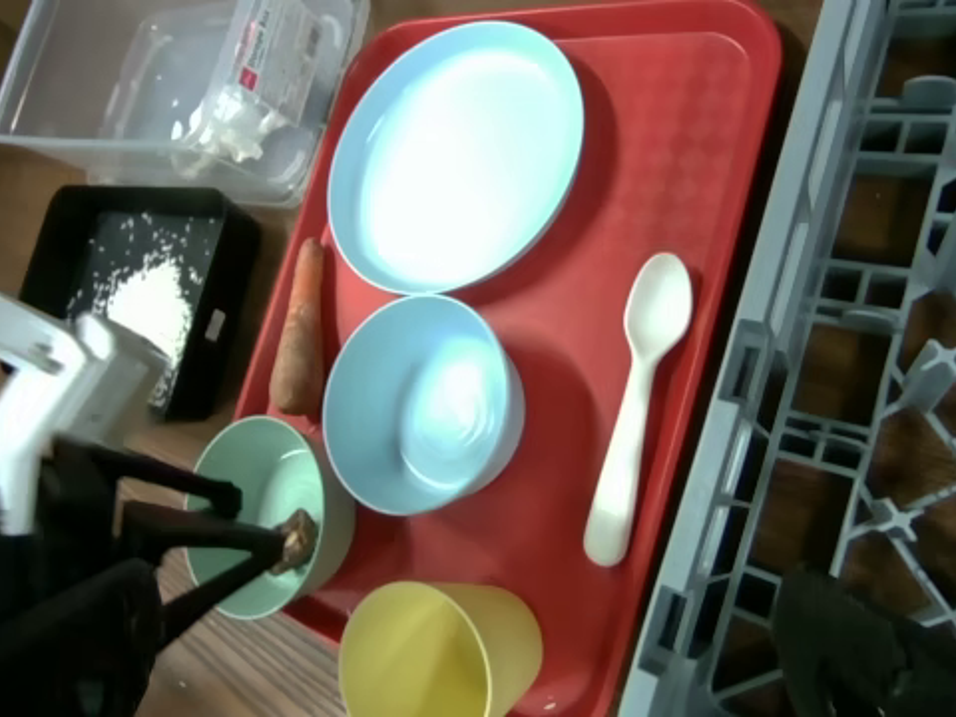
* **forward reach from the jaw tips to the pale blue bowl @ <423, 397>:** 27.5 cm
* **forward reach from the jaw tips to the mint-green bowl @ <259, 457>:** 28.0 cm
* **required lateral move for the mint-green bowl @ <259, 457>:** left
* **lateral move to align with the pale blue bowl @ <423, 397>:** 2.9 cm to the left
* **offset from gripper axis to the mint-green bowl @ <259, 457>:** 13.6 cm to the left, then 16.1 cm down
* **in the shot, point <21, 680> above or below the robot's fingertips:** below
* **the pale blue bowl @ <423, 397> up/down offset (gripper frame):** 11.4 cm down
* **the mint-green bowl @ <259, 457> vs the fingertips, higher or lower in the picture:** higher
